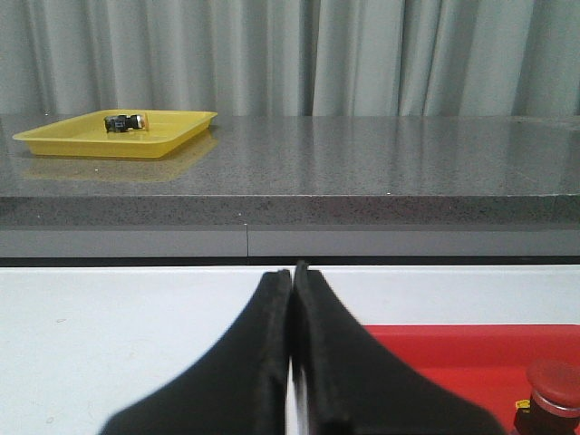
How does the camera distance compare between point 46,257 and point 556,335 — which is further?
point 46,257

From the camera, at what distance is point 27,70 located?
44.56 inches

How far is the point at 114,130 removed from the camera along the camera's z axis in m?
0.900

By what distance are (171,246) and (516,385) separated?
1.338 ft

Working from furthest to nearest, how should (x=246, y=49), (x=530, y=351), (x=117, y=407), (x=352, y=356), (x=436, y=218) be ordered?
(x=246, y=49) → (x=436, y=218) → (x=530, y=351) → (x=117, y=407) → (x=352, y=356)

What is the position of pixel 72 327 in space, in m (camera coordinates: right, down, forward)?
(-0.221, 0.131, 0.452)

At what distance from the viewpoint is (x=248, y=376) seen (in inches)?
2.75

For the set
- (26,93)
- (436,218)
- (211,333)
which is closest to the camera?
(211,333)

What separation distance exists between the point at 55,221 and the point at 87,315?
0.148 meters

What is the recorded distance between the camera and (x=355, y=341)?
82 millimetres

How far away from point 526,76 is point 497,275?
0.789 metres

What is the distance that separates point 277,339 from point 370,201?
1.535 feet

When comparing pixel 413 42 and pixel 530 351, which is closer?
pixel 530 351

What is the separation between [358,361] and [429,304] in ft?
1.465

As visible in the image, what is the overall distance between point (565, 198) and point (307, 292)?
0.538m

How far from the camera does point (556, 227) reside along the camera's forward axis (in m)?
0.559

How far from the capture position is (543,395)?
0.879 ft

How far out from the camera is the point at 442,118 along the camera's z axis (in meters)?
1.075

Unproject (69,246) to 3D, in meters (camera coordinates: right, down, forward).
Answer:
(-0.285, 0.064, 0.576)

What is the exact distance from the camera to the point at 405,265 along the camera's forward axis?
0.585m

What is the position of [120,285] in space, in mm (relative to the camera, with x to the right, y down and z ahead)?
(-202, 104, 530)

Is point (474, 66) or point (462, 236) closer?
point (462, 236)

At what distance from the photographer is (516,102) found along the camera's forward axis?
1.141 m
